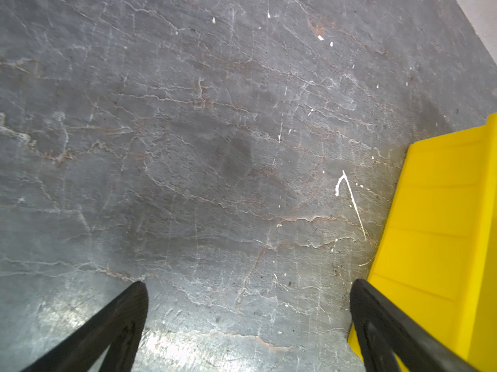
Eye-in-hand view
The bin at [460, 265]: still ahead of the fingertips after they advance 62 mm in the direction they face? No
Give the horizontal offset in the image from the fingertips to the bin. Around 150 mm right.
